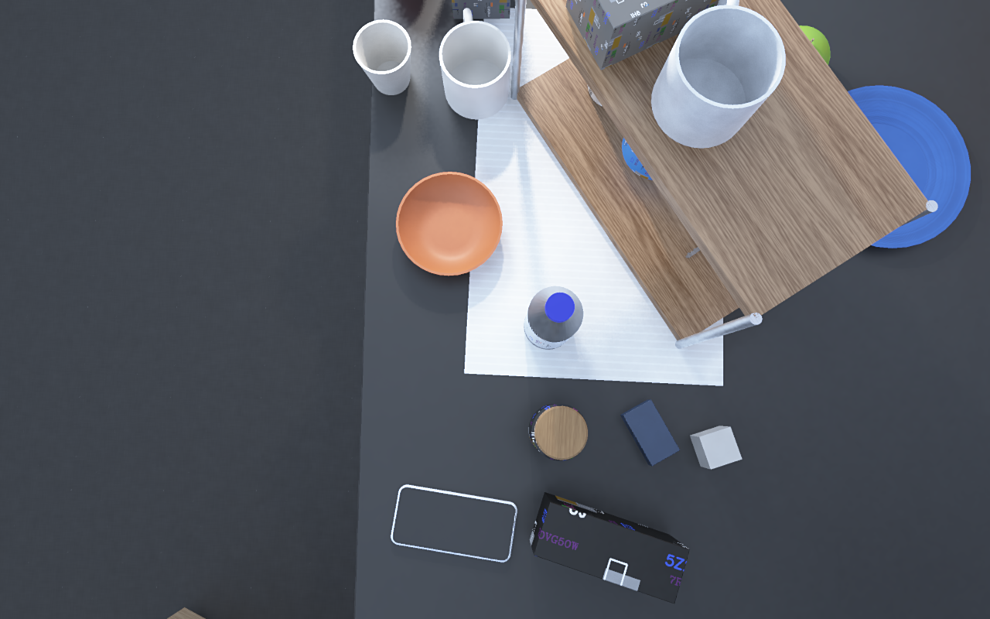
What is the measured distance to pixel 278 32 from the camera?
162.9 cm

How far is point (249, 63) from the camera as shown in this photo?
1.617 meters

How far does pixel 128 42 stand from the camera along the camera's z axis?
1.625m

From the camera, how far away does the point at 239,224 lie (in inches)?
61.46

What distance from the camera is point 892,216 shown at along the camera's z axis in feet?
2.038

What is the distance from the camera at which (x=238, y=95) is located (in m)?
1.606

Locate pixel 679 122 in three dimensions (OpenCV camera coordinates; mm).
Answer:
(163, -166, 599)

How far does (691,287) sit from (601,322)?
0.397ft

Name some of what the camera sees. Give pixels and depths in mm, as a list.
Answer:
- bowl [448,224]: 876 mm
- cup [384,55]: 896 mm

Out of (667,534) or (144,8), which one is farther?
(144,8)

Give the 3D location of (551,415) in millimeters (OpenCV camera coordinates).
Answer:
(63, 117, 750)

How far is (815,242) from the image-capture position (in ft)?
2.026

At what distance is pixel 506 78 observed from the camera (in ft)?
2.756

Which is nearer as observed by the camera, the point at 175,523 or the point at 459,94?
the point at 459,94

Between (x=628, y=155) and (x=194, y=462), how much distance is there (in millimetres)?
1170

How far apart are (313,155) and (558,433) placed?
109.3cm

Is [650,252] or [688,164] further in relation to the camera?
[650,252]

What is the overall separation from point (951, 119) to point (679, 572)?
2.290ft
